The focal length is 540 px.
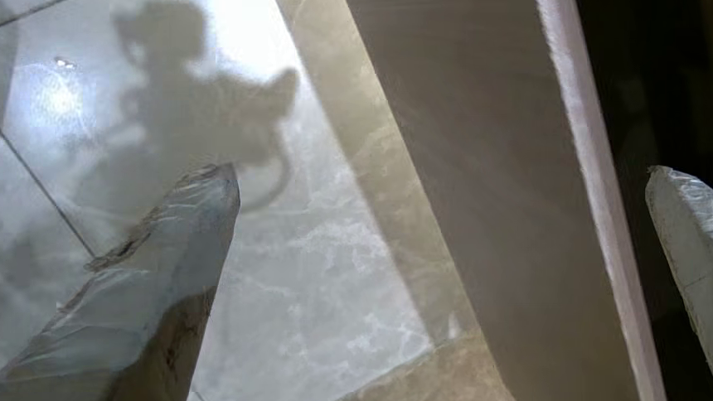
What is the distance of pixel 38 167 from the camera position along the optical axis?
0.563 meters

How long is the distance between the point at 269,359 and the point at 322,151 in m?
0.272

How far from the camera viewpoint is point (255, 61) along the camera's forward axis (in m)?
0.577

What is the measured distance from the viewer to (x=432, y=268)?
69.4 cm

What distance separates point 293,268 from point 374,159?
6.39 inches

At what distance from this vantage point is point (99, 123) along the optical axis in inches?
22.13

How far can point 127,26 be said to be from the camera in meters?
0.543

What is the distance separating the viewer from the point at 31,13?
526 millimetres

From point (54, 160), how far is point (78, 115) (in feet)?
0.171

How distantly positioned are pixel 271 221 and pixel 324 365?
21.0 cm

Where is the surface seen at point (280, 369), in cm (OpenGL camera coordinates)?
(-9.6, -21.5, -68.6)

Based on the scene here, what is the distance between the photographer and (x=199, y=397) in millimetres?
673

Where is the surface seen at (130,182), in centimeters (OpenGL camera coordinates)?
(-23.5, 1.8, -58.5)

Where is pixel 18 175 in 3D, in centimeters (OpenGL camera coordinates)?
(-33.3, 2.4, -56.0)

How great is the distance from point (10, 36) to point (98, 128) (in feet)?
0.351

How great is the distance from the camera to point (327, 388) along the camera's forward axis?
70.9cm

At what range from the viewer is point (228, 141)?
59.4 cm

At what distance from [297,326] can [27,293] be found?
0.955ft
